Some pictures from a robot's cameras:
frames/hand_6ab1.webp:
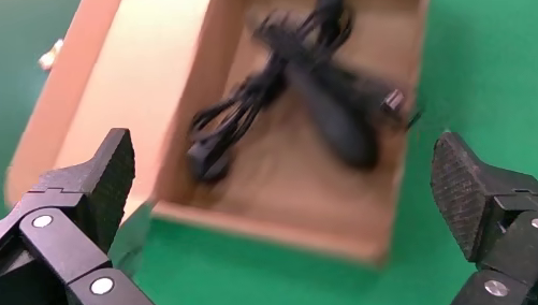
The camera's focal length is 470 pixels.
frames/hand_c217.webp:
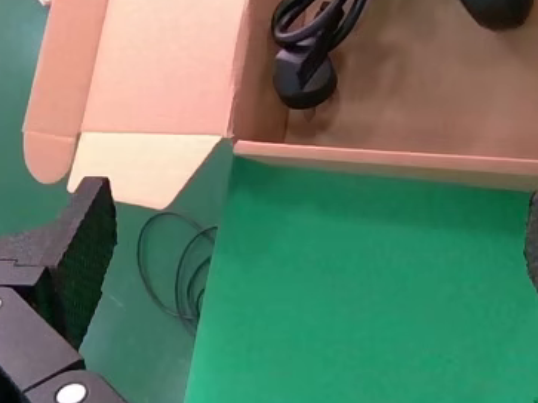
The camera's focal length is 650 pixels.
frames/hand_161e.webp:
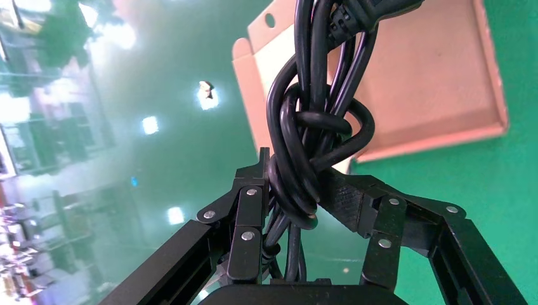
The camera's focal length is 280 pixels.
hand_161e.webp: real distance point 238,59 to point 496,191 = 0.464 m.
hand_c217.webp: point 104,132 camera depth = 0.451 m.
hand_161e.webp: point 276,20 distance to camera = 0.457 m.
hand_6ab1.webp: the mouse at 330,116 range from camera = 0.357 m.
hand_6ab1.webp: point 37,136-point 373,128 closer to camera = Point 373,128.
